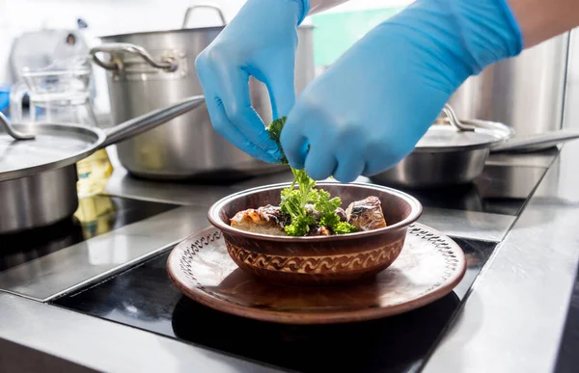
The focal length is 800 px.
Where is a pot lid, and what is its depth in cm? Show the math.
Position in the image: (462, 134)
Opposite edges: (422, 137), (511, 130)
Span in the image = sqrt((511 - 422)^2 + (137 - 130)^2) = 89 px
True span ≈ 11.0 cm
Depth = focal length * true span / span in the image = 800 * 11.0 / 89 = 98.9 cm
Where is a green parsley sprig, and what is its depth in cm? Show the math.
Position in the image: (307, 198)
Opposite edges: (267, 127), (335, 233)
Span in the image = sqrt((335 - 267)^2 + (233 - 127)^2) = 126 px
True span ≈ 10.6 cm
Depth = focal length * true span / span in the image = 800 * 10.6 / 126 = 67.3 cm
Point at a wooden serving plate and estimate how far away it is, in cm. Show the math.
Position in the image: (317, 305)
Opposite edges: (176, 284), (462, 276)
Span in the image = sqrt((462 - 176)^2 + (284 - 276)^2) = 286 px
True span ≈ 22.6 cm
Depth = focal length * true span / span in the image = 800 * 22.6 / 286 = 63.2 cm
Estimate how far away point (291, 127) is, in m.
0.65
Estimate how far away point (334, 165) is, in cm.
66.9
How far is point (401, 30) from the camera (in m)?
0.66
